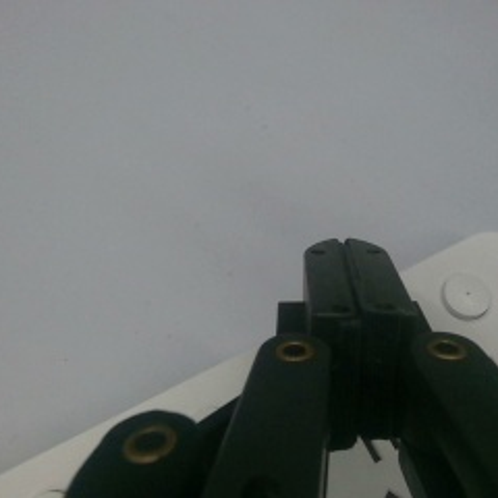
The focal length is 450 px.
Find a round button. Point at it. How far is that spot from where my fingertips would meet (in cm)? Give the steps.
Where the fingertips would meet: at (327, 275), depth: about 11.2 cm
Round button: at (465, 289), depth: about 13.8 cm
Ahead = object depth - fingertip depth = 13.8 - 11.2 = 2.6 cm
Right of the fingertips: about 4.5 cm
Down from the fingertips: about 0.6 cm
Total distance = sqrt(ahead^2 + right^2 + down^2) = sqrt(2.6^2 + 4.5^2 + 0.6^2) = 5.2 cm
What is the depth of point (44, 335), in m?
0.162
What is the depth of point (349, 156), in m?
0.204
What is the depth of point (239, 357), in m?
0.129
